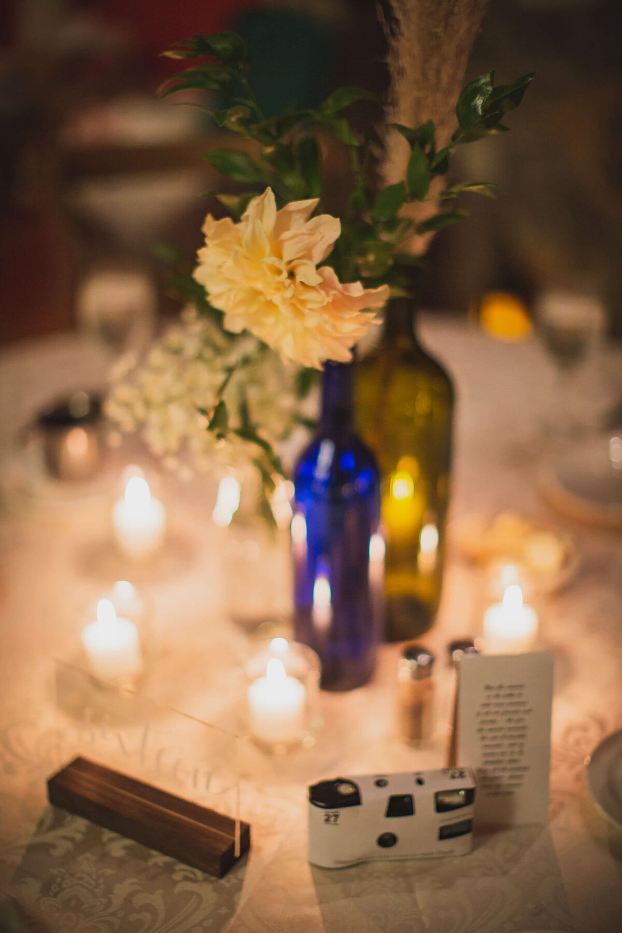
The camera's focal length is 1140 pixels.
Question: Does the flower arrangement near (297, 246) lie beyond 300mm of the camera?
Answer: yes

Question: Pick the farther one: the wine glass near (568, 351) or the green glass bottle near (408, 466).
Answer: the wine glass

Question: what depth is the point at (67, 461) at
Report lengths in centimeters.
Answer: 121.6cm

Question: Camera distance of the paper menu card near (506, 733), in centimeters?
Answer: 80.7cm

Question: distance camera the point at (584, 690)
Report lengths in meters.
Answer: 0.943m

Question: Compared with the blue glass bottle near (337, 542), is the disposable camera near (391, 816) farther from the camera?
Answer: no

